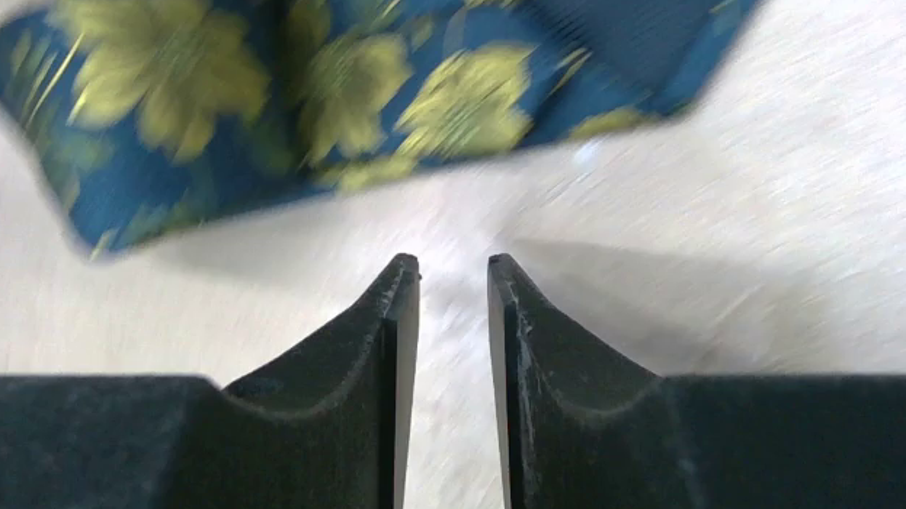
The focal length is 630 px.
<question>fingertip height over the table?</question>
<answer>2.3 centimeters</answer>
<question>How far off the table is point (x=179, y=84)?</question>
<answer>4.5 centimeters</answer>
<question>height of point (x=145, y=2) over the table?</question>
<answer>4.6 centimeters</answer>
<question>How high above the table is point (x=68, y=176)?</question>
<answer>6.1 centimeters</answer>
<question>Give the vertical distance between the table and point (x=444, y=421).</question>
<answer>0.0 centimeters</answer>
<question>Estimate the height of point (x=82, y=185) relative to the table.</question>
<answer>6.0 centimeters</answer>
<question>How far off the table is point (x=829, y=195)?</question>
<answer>0.0 centimeters</answer>
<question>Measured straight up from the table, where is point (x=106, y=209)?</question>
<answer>5.8 centimeters</answer>
